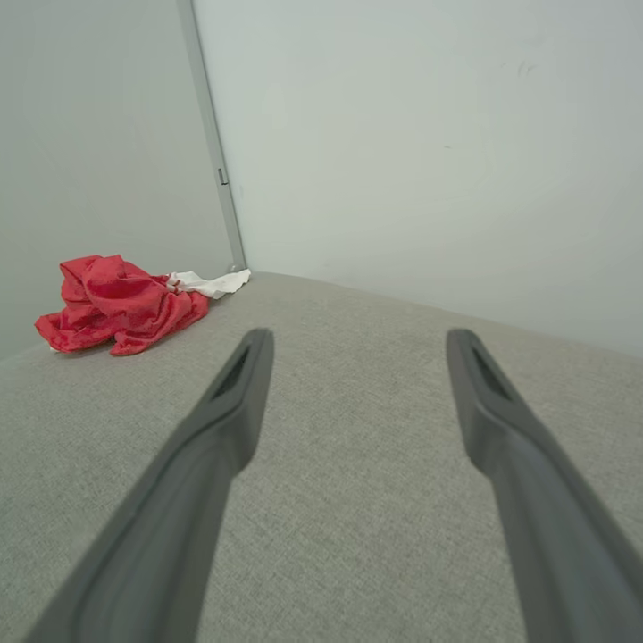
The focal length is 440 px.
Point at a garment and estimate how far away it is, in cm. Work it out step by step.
Pixel: (124, 306)
Opposite edges: (118, 355), (125, 261)
Apparent span = sqrt((125 - 118)^2 + (355 - 261)^2) = 94 px
Real span ≈ 9.7 cm
Distance = focal length * real span / apparent span = 440 * 9.7 / 94 = 45.4 cm
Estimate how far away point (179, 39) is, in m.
0.844
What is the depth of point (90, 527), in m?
0.261
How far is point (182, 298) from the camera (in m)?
0.491
